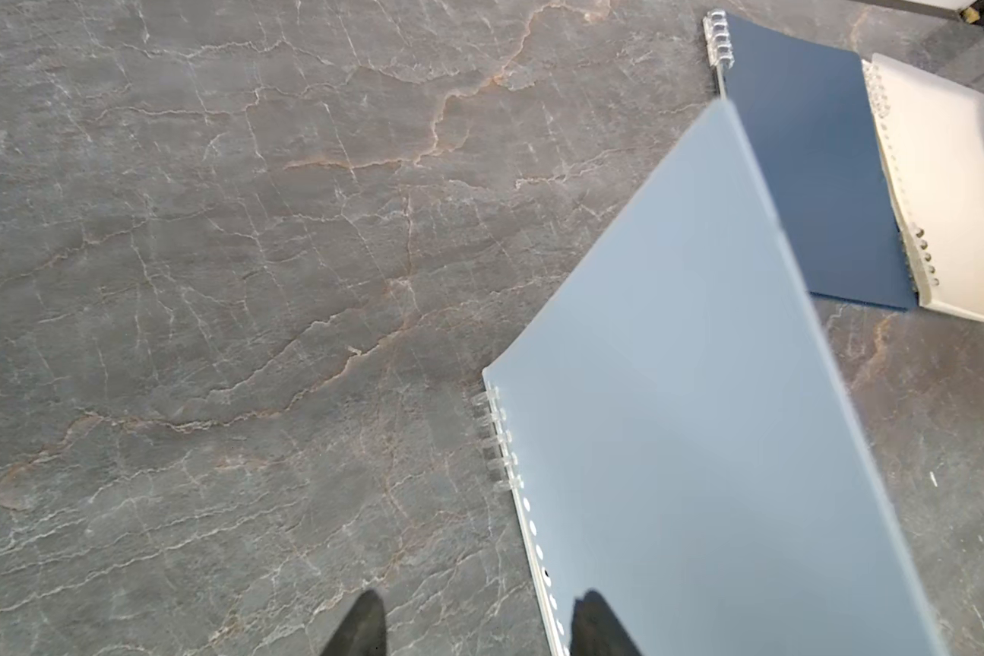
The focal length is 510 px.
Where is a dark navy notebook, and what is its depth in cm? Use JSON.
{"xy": [793, 83], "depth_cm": 39.8}
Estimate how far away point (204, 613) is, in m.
0.188
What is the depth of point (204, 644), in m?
0.185
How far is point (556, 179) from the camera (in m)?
0.300
